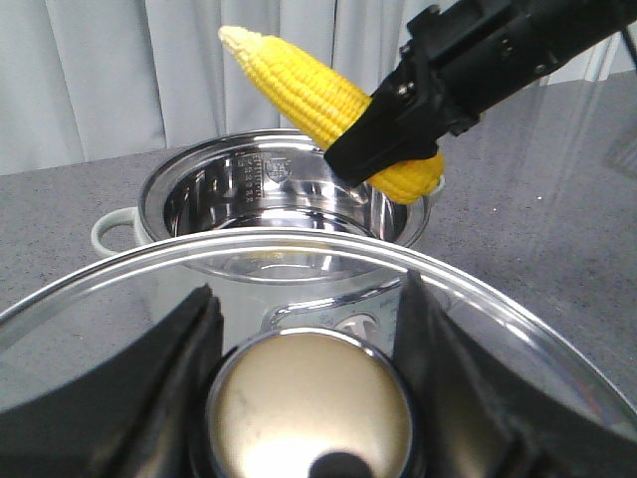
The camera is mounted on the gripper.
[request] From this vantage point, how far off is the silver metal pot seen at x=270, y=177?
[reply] 0.505 m.
